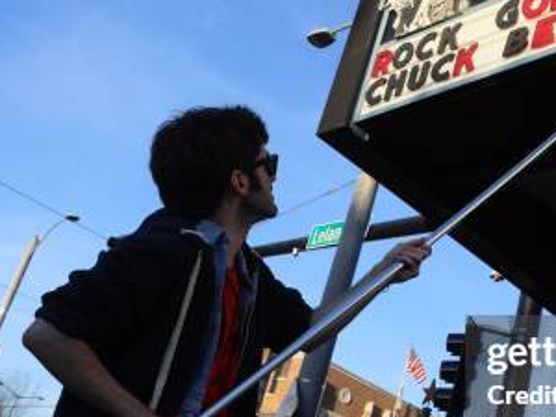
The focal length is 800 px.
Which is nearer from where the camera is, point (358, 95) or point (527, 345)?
point (358, 95)

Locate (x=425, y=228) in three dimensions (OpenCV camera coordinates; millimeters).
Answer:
(1396, 192, 7471)

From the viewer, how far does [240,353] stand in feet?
6.93

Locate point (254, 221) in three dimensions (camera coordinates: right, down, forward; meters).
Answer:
(-0.06, 0.04, 2.26)

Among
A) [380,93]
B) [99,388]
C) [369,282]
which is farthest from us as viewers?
[380,93]

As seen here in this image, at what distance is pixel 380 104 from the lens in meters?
5.03

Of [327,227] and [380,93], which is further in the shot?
[327,227]

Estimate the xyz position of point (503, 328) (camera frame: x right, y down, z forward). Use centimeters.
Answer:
(262, 140, 903)

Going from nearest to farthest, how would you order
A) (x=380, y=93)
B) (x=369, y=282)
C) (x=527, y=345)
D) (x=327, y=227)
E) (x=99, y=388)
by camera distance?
1. (x=99, y=388)
2. (x=369, y=282)
3. (x=380, y=93)
4. (x=527, y=345)
5. (x=327, y=227)

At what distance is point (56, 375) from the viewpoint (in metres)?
1.69

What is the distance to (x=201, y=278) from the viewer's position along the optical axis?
189 cm

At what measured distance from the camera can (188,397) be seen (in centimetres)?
183

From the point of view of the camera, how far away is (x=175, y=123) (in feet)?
7.31

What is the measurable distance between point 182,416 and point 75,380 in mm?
273

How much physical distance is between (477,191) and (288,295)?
11.5 ft

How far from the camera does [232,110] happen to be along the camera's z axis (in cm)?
229

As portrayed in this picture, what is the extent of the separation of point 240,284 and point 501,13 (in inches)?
117

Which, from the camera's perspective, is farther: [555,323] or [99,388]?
[555,323]

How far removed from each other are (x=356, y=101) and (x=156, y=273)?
362 cm

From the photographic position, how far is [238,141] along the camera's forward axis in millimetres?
2186

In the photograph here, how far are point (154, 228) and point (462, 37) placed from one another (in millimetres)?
3188

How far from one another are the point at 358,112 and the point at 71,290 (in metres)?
3.64

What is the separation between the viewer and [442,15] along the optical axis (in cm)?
487
